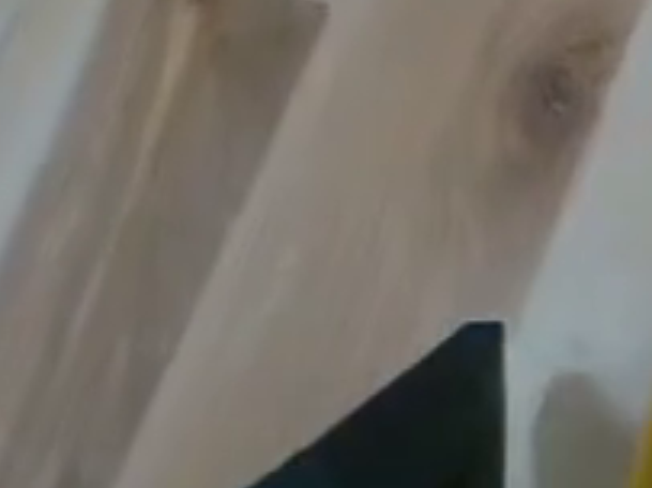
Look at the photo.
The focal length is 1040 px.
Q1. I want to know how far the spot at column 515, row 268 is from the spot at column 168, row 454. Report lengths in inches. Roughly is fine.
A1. 2 inches.

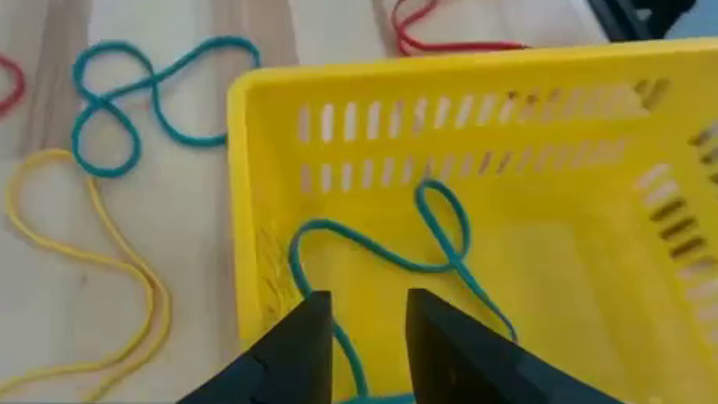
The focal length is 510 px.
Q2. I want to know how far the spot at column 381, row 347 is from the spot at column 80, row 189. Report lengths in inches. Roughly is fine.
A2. 5 inches.

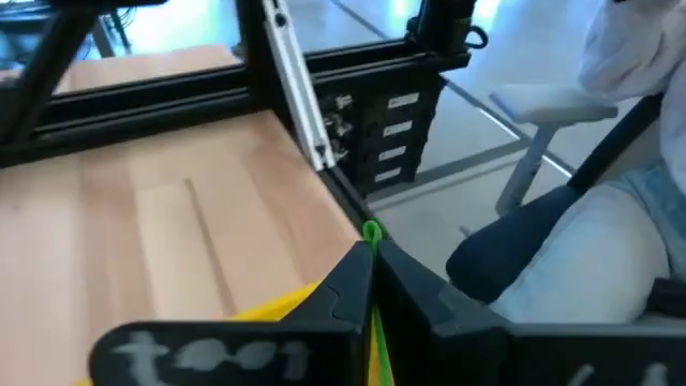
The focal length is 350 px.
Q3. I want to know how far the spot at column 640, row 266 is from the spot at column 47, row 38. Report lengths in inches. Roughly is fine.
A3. 29 inches.

